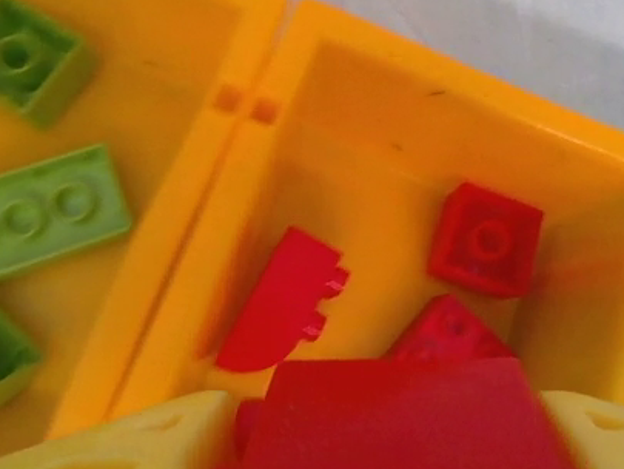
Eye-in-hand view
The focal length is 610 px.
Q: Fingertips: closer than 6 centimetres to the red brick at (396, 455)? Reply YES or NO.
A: YES
